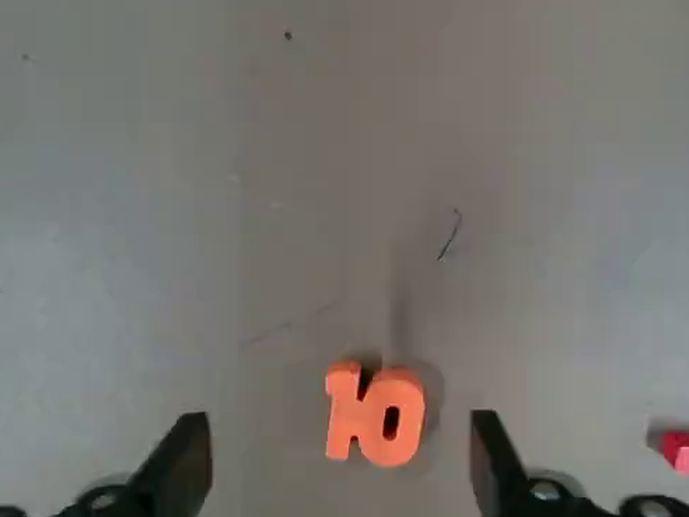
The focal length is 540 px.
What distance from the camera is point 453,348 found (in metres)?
0.218

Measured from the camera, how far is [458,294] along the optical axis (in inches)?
8.43

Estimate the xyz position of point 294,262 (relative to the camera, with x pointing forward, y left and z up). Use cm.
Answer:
(21.8, 2.0, -0.2)

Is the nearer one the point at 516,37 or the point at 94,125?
the point at 516,37

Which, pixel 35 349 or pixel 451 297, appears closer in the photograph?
pixel 451 297

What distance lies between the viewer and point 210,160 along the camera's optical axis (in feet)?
0.703

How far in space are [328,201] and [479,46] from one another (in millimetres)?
81

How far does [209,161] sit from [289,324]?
72 mm

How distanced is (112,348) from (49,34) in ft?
0.417

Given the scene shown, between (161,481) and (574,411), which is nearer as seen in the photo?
(161,481)

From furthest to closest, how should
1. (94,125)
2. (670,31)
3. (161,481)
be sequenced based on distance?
(94,125)
(670,31)
(161,481)

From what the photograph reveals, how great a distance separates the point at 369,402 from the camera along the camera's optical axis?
216 mm

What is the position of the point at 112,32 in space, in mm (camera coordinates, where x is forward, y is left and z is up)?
(209, 89, 87)

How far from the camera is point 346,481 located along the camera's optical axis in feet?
0.764

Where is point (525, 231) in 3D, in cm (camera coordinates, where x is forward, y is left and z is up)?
(20.7, -7.1, 1.0)

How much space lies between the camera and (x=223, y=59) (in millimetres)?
207

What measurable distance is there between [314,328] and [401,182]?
0.224 feet

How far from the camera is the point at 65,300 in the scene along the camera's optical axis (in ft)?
0.755

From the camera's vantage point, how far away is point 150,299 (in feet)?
0.743

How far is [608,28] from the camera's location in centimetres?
19.1

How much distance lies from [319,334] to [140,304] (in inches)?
2.94

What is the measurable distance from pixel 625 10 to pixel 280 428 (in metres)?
0.212

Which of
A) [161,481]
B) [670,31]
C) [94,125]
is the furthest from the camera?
[94,125]
